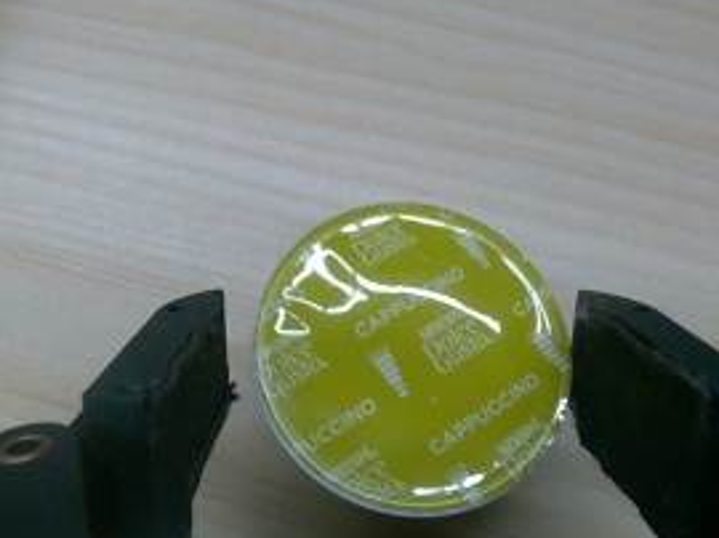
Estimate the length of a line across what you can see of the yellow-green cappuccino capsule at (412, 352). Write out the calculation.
Real size ≈ 4.8 cm
Opposite edges: (412, 206), (412, 515)
Size in the image = 515 - 206 = 309 px
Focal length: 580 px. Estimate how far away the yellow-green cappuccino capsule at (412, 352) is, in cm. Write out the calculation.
Depth = focal length · real size / size in the image = 580 · 4.8 / 309 = 9.0 cm
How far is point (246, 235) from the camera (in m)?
0.142
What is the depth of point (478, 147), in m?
0.155
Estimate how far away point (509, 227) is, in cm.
14.7
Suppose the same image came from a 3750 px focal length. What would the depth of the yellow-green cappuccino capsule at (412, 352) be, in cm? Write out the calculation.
Depth = focal length · real size / size in the image = 3750 · 4.8 / 309 = 58.3 cm
